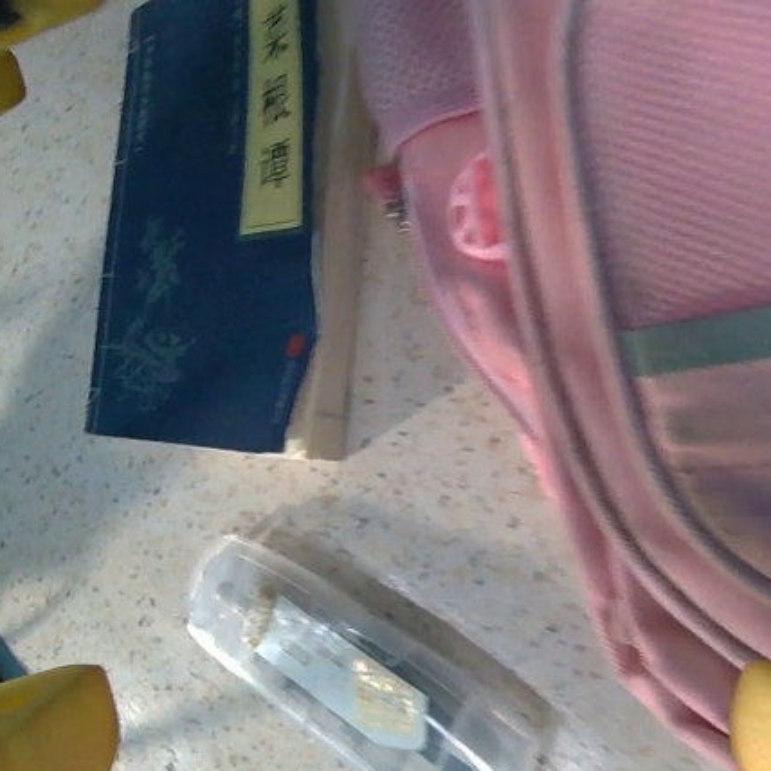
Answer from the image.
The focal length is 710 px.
Prompt: sideways move needed to align with the book at (202, 235)?
Response: 3.2 inches left

Prompt: Which direction and how far sideways to align the fingertips with the bag at (770, 271)?
Response: 2.4 inches right

Prompt: Could you estimate how far the bag at (770, 271) is from the camera?
Response: 4.8 inches

Prompt: Tell me how much farther the gripper must advance to line up with the book at (202, 235).
Response: 8.1 inches

